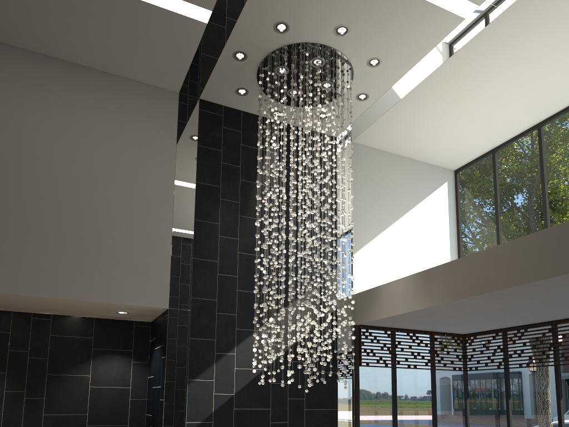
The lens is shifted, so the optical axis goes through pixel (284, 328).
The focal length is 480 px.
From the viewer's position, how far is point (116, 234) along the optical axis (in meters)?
6.22

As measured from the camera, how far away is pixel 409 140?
803 centimetres

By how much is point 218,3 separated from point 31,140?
2.79 meters

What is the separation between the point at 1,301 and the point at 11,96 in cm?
253

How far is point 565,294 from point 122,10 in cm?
589

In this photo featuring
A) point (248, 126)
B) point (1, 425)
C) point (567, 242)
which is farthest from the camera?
point (248, 126)

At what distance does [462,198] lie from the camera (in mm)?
8873

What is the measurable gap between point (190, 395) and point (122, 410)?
4.86 feet

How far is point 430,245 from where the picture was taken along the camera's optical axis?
856 centimetres

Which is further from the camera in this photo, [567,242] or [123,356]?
[123,356]

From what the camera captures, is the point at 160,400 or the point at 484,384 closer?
the point at 160,400

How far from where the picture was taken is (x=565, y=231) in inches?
177

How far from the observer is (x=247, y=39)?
5.82 meters

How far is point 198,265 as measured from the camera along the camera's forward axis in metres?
6.65

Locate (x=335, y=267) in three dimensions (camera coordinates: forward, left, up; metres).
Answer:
(7.63, -0.81, 0.98)

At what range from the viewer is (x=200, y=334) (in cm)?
654

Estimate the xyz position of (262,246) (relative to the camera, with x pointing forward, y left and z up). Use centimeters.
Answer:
(641, 29, 111)

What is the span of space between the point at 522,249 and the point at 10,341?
6.58 m

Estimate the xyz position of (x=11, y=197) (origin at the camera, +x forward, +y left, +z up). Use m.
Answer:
(5.75, 3.27, 1.58)

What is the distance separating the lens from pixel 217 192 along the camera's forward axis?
691 cm

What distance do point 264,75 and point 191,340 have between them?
3.70 m

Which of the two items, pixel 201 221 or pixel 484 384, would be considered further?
pixel 484 384

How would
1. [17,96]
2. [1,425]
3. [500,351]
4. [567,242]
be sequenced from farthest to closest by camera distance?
[500,351], [1,425], [17,96], [567,242]
